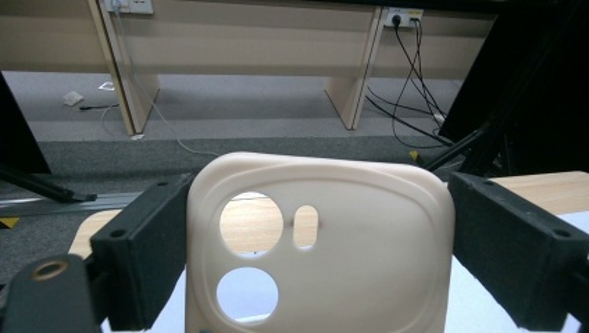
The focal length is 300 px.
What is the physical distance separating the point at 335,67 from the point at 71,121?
143.2 centimetres

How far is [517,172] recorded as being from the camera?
127.7 centimetres

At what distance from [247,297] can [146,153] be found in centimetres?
136.6

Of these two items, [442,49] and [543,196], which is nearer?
[543,196]

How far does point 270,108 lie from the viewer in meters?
1.881

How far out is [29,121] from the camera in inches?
61.95

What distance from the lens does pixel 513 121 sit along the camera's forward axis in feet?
4.014

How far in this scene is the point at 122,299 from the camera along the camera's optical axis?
66 mm

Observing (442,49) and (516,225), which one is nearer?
(516,225)

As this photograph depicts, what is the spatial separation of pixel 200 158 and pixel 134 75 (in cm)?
53.3

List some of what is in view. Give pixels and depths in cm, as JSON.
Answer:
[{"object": "cream phone case", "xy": [347, 276], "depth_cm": 9.1}]

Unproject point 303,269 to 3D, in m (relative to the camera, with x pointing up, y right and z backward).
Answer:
(-0.031, 0.003, -0.091)

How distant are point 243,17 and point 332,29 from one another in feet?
1.346

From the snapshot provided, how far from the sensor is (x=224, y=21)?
1.312m

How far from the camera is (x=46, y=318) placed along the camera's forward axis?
48mm

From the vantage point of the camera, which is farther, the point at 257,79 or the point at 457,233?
the point at 257,79

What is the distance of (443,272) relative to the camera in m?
0.091

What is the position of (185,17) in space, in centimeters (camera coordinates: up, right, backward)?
(63.9, -46.4, -127.9)
